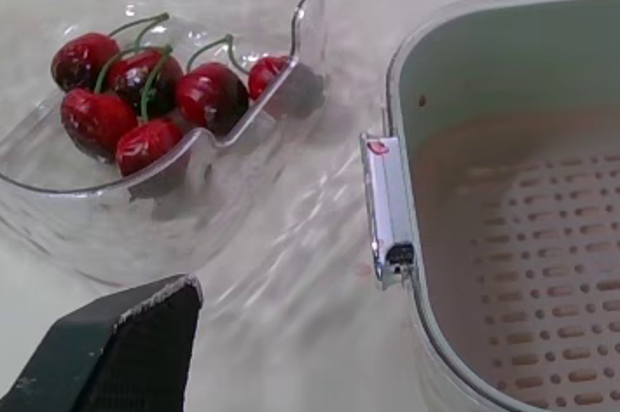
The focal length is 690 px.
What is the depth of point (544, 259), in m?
0.25
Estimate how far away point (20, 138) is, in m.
0.31
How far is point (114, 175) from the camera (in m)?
0.29
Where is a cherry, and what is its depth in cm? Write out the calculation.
Location: (210, 98)
Endpoints: (186, 73), (237, 123)
Size in pixels = sqrt((237 - 186)^2 + (123 - 73)^2) = 71 px
Actual size: about 3.0 cm
Depth = focal length * actual size / size in pixels = 690 * 3.0 / 71 = 29.2 cm
